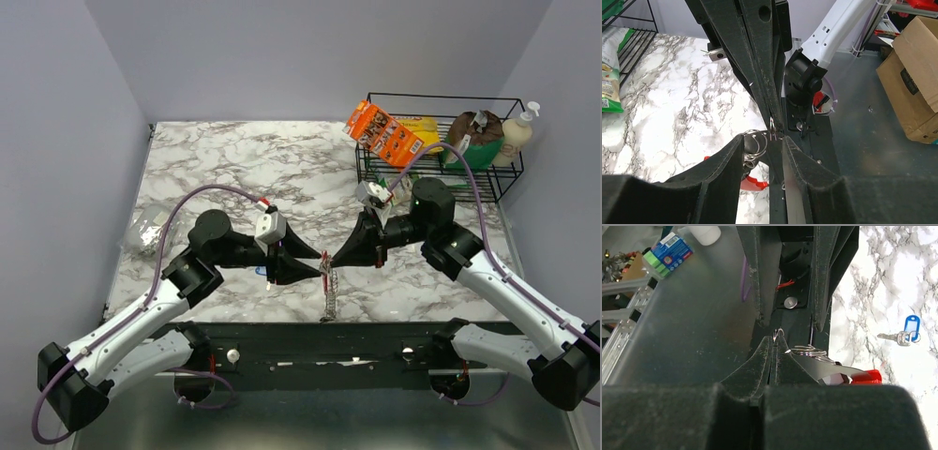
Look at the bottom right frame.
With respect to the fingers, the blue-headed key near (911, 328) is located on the right.
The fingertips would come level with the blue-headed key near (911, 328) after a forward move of 15.8 cm.
